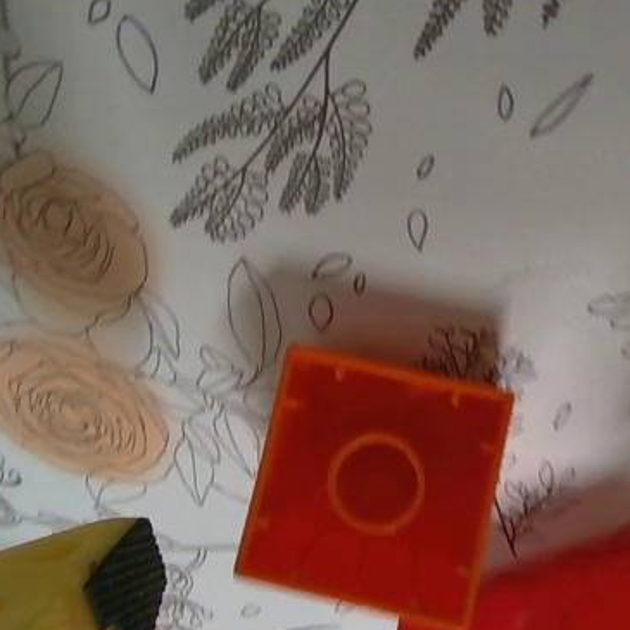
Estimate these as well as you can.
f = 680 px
[request] Turn the picture a quarter turn clockwise: would the red lego at (567, 629) be above or below the orange lego at (371, 503)?
[A] above
[B] below
[reply] B
[request] Which way does the red lego at (567, 629) slide in the picture if it's pulled toward the orange lego at (371, 503), left or right?
[A] left
[B] right
[reply] A
